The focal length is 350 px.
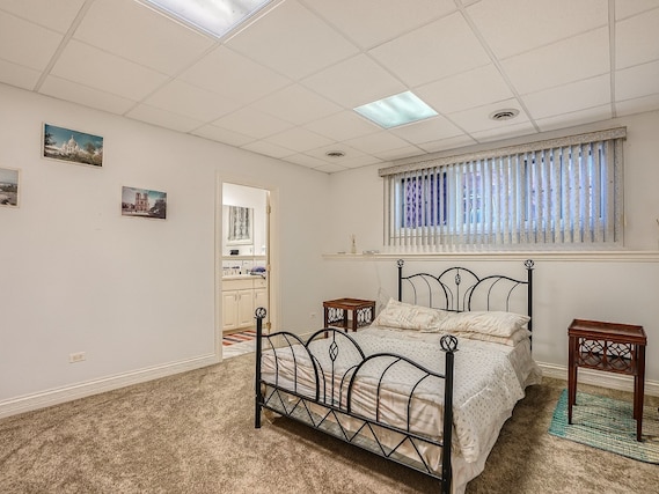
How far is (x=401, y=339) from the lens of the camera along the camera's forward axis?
325cm

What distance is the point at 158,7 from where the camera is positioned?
78.0 inches

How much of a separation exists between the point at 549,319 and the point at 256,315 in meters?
3.05

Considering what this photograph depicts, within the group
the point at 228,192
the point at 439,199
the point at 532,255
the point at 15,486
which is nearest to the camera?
the point at 15,486

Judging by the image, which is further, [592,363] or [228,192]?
[228,192]

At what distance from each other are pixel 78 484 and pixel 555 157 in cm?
472

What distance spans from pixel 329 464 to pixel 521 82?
3.08 meters

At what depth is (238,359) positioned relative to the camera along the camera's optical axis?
174 inches

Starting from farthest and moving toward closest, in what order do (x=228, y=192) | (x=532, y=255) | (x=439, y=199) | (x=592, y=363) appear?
1. (x=228, y=192)
2. (x=439, y=199)
3. (x=532, y=255)
4. (x=592, y=363)

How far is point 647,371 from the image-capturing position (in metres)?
3.12

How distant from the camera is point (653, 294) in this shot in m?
3.09

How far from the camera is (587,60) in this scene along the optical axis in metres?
2.37

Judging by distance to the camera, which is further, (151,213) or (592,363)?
(151,213)

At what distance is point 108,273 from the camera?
11.3ft

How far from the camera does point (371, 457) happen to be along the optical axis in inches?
87.9

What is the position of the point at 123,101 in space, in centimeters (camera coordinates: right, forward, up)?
(-182, 319, 129)

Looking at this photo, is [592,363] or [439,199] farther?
[439,199]

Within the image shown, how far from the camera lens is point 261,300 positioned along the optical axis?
21.1 ft

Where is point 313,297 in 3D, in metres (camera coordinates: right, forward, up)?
(-0.25, 5.51, -0.80)

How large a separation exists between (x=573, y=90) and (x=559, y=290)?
193 cm

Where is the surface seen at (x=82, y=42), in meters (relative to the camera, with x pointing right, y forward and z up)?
(-1.58, 2.32, 1.31)

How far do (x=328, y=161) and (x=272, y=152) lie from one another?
84 centimetres

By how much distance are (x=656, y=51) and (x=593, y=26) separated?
63 centimetres
